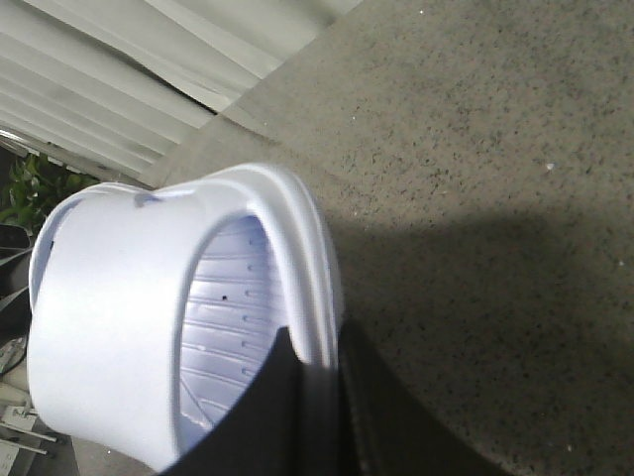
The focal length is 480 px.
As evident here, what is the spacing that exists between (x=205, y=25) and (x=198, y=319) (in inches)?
24.22

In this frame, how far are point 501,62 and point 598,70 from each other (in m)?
0.071

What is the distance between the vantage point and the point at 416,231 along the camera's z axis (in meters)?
0.294

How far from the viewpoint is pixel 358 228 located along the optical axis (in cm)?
35.1

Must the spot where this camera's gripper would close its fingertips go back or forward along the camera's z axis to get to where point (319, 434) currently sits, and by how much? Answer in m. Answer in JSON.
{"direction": "back", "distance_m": 0.027}

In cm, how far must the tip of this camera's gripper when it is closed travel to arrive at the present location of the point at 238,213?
4.1

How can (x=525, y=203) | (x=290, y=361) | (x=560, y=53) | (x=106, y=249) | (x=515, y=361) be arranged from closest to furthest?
(x=290, y=361), (x=106, y=249), (x=515, y=361), (x=525, y=203), (x=560, y=53)

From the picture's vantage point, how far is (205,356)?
165mm

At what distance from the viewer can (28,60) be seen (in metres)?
0.991

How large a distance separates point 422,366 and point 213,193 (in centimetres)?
16.3

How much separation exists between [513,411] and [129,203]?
165 millimetres

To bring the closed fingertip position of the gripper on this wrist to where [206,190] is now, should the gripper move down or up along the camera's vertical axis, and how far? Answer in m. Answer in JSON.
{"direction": "up", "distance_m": 0.042}

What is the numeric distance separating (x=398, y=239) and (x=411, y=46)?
0.187 metres

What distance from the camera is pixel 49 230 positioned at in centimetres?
19.9

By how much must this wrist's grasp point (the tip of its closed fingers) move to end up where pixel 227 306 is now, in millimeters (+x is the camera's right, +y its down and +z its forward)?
(-32, -5, 45)

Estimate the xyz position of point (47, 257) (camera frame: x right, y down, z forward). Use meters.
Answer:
(-0.113, 0.012, 0.201)

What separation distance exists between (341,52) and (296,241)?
47.5cm

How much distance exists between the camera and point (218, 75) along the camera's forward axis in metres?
0.804

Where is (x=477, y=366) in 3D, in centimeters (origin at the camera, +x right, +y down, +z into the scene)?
(7.1, 6.2, 21.9)

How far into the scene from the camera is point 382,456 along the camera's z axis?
6.3cm

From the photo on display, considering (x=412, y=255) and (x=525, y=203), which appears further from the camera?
(x=412, y=255)

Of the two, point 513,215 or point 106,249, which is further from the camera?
point 513,215

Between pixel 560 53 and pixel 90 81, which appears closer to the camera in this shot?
pixel 560 53

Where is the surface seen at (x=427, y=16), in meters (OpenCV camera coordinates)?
(0.088, -0.174, 0.401)

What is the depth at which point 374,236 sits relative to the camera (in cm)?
32.9

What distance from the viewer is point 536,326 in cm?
20.4

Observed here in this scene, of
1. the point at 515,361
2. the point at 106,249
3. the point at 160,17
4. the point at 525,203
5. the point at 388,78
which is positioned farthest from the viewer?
the point at 160,17
